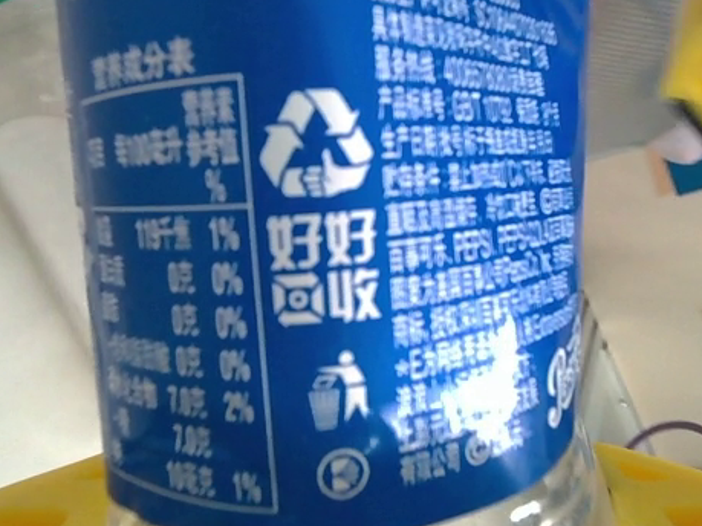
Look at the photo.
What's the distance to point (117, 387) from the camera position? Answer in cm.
Somewhere near 5.4 centimetres.
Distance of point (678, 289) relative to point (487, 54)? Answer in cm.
Somewhere around 66.8 centimetres.
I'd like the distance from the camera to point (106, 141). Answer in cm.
It's 4.8 centimetres away.
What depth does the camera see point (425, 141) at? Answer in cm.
Around 4.5 centimetres.
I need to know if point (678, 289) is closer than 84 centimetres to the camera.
yep
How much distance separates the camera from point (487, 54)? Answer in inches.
About 1.9 inches.
